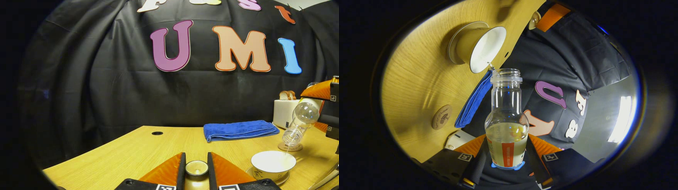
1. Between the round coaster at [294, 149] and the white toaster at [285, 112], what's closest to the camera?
The round coaster
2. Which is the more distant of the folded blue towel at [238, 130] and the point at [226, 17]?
The point at [226, 17]
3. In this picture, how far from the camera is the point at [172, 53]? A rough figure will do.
646 millimeters
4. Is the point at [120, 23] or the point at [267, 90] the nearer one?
The point at [267, 90]
